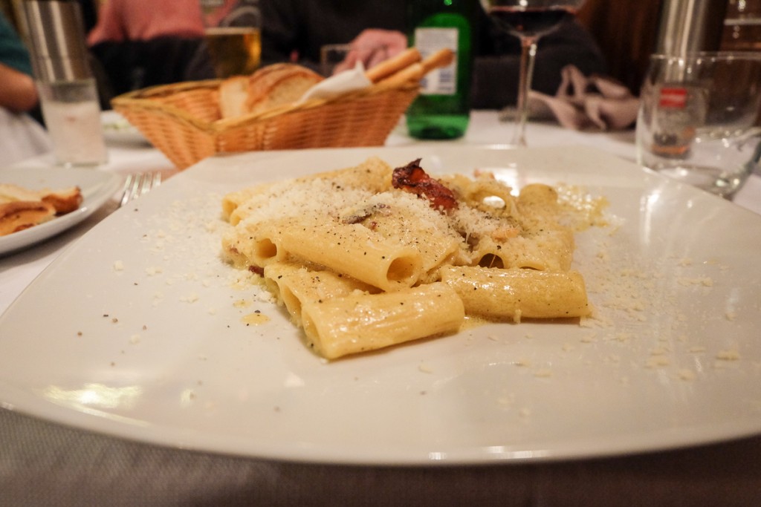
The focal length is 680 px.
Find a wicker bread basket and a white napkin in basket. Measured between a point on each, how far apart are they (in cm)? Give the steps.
Wicker bread basket: at (264, 130), depth ≈ 49.0 cm
White napkin in basket: at (339, 84), depth ≈ 50.8 cm
Offset in the image plane ≈ 6.4 cm
Depth offset = 50.8 - 49.0 = 1.8 cm
Total distance = √(offset in the image plane² + depth offset²) = √(6.4² + 1.8²) = 6.6 cm
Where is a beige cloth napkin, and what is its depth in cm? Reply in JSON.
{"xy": [587, 102], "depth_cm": 67.2}
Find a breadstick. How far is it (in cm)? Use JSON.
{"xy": [420, 68], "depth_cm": 55.0}
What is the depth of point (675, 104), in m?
0.482
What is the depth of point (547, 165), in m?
0.478
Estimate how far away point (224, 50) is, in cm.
71.8
